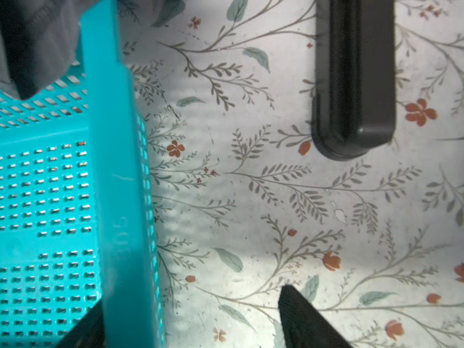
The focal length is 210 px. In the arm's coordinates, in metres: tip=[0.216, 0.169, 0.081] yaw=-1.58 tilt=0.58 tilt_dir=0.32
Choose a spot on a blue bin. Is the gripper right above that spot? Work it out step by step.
Blue bin: at (33, 240)
Going straight down, the gripper lands at: (222, 257)
Offset right in the image ≈ -0.167 m
Offset up in the image ≈ 0.007 m
Image right, in the arm's axes = (cos(yaw), sin(yaw)) = (cos(-1.58), sin(-1.58)) = (-0.009, -1.000)
Image up, in the arm's axes = (-sin(yaw), cos(yaw)) = (1.000, -0.009)
Move = offset right × image right + offset up × image up = -0.167 × (-0.009, -1.000) + 0.007 × (1.000, -0.009) = (0.009, 0.167) m
Goal = tip + move = (0.216, 0.169) + (0.009, 0.167) = (0.225, 0.336) m
Length of the move = √(0.009² + 0.167²) = 0.167 m
Lined up (within 0.02 m)? 0.167 ≥ 0.02, so no
